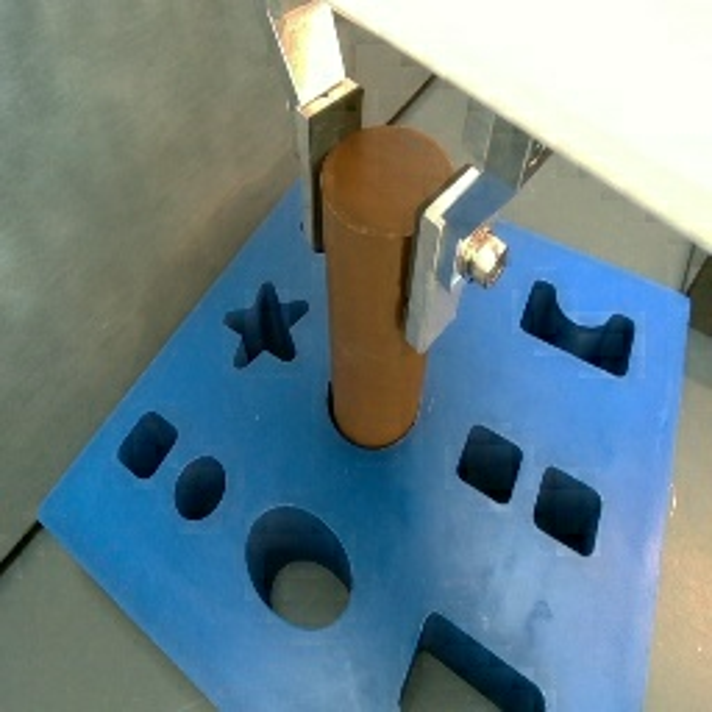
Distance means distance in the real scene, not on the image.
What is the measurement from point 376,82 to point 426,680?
35.3 cm

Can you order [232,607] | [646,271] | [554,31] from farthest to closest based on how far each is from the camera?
[646,271]
[232,607]
[554,31]

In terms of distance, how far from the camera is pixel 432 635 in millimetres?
177

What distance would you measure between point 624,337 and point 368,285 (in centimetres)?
15.8

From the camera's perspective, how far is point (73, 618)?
214mm

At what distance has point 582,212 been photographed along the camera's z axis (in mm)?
333

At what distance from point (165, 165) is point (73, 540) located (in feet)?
0.602

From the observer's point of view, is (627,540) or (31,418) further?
(31,418)

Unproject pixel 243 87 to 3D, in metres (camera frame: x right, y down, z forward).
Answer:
(-0.076, -0.148, 0.315)

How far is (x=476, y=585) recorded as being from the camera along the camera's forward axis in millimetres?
162

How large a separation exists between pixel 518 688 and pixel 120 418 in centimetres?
19.1

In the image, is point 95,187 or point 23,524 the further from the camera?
point 95,187

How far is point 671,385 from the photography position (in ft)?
0.649

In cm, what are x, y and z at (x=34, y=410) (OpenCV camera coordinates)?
(-17.2, 2.1, 23.7)

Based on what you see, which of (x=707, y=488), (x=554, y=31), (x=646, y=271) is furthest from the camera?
(x=646, y=271)

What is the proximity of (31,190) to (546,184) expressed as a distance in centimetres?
35.7

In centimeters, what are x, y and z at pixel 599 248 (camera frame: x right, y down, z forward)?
(18.2, -6.0, 31.3)

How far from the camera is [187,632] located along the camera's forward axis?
6.33 inches

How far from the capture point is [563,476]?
18.3 centimetres

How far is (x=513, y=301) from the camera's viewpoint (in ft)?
0.744

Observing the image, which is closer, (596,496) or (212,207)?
(596,496)

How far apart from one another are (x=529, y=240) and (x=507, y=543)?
138 millimetres

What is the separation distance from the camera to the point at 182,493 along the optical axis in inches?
7.63
